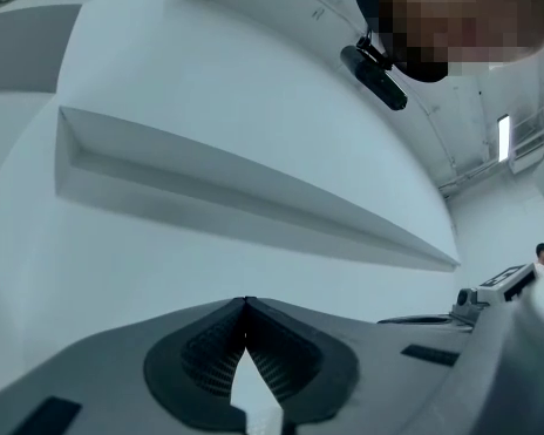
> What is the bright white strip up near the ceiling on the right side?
A ceiling light
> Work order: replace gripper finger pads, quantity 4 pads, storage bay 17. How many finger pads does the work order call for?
4 pads
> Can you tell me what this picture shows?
A wide-angle view past a gripper's dark ribbed fingers shows a white wall with a long recess, a ceiling with a light, and part of a person whose face is blurred out at the top.
> depth from camera for the spot at <250, 191>
Roughly 50.0 centimeters.
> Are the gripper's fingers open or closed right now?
The gripper looks closed, with its two dark fingers meeting at the tips.
